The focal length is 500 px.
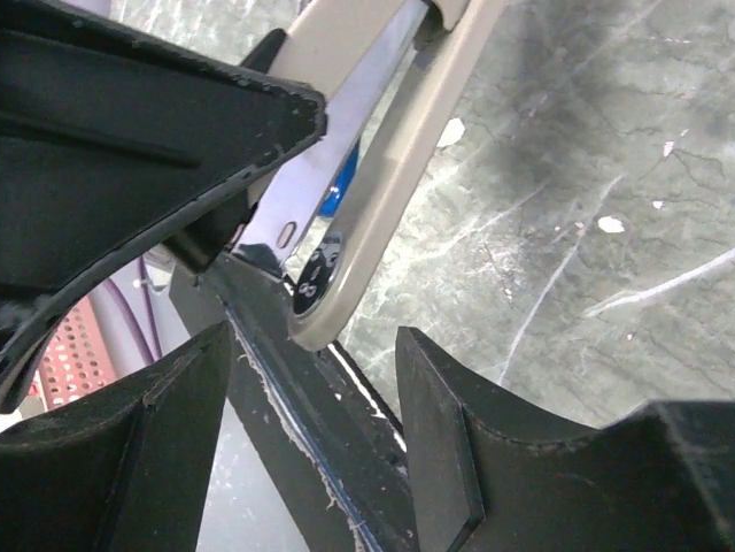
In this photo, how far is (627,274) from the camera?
17.2 centimetres

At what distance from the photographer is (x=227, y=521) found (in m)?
0.384

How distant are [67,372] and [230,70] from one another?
554mm

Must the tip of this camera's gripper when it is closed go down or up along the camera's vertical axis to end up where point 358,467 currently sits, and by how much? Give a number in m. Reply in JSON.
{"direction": "down", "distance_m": 0.087}

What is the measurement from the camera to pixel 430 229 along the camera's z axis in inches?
9.10

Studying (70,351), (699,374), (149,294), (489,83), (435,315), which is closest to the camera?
(699,374)

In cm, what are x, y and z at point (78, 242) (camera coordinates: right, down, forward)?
(-6.4, -0.7, 10.5)

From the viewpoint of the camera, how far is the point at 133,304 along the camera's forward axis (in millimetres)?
524

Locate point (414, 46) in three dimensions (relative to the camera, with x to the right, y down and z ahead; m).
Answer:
(0.014, -0.071, 0.155)

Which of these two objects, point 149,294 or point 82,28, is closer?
point 82,28

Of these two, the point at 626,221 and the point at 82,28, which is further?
the point at 626,221

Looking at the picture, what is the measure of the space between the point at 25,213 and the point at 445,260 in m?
0.165

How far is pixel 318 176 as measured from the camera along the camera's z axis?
0.486 ft

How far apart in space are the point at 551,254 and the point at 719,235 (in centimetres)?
5.1

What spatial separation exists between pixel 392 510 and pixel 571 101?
0.206 m

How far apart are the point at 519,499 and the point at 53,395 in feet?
1.950

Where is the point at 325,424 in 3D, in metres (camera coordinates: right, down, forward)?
(-0.025, 0.087, 0.292)

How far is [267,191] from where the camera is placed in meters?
0.144

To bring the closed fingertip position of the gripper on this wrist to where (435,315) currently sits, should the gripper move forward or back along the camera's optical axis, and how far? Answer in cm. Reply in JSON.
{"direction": "forward", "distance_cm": 8.3}

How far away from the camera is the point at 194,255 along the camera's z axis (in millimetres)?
130

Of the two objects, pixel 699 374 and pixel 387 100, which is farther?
pixel 387 100

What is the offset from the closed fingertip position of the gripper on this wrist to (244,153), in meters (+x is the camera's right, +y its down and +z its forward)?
(-0.014, -0.047, -0.030)

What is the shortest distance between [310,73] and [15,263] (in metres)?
0.084

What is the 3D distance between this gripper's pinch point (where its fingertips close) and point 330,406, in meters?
0.152

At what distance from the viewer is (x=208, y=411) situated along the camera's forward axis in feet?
0.384

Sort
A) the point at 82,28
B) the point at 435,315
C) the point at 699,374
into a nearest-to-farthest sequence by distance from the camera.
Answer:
1. the point at 82,28
2. the point at 699,374
3. the point at 435,315

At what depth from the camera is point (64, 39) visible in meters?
0.098
